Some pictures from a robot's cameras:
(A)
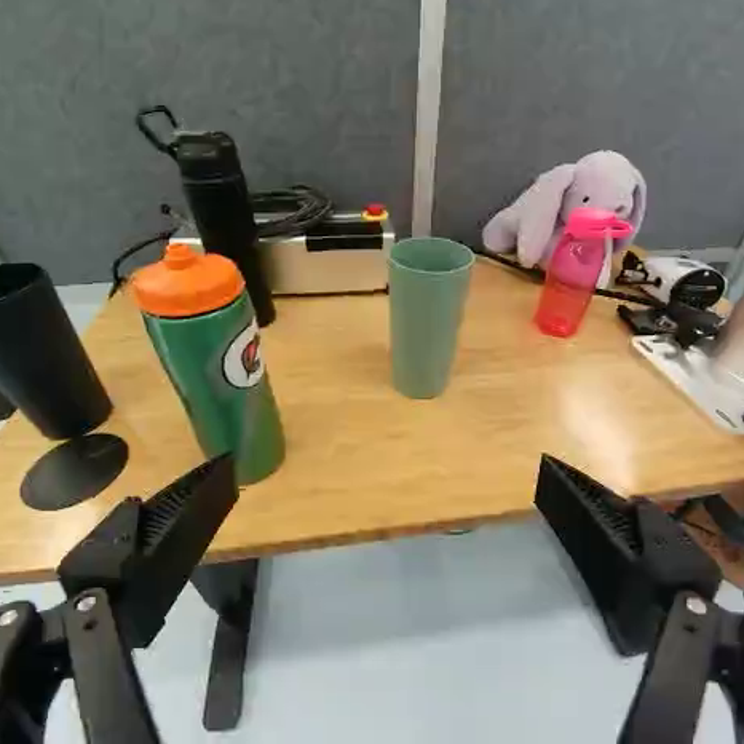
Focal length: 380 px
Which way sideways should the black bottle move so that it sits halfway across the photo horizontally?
right

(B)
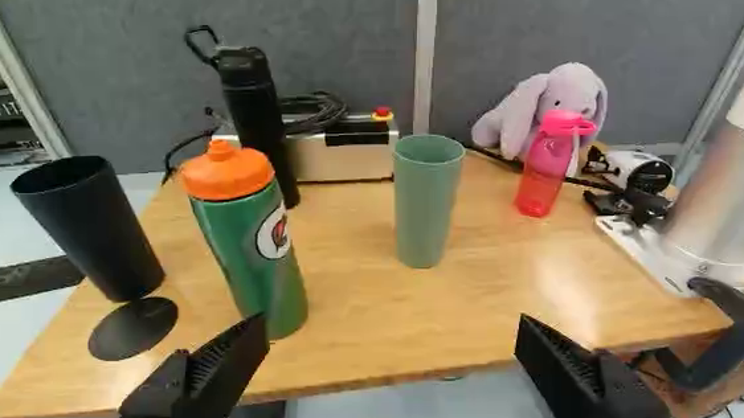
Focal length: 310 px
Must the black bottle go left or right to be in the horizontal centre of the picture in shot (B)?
right

